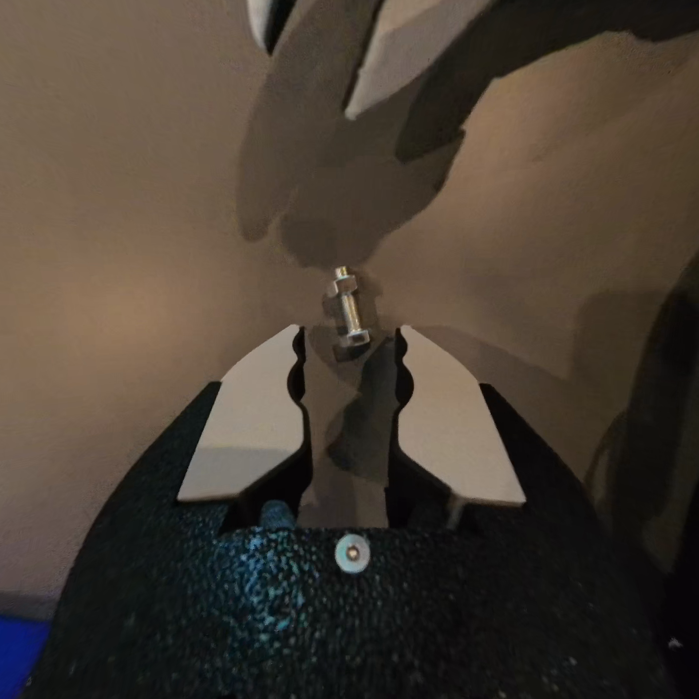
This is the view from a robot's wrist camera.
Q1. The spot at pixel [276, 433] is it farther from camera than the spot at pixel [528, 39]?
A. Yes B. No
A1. B

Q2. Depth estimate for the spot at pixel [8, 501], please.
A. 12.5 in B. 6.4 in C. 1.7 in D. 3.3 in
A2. B

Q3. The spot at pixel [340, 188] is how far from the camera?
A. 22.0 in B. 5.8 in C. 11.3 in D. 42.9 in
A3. B

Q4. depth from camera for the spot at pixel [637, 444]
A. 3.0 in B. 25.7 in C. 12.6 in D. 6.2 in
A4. D

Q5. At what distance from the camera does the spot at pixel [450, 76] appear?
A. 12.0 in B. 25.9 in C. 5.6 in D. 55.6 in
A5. C

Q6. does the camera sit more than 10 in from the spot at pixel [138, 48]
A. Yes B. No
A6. B

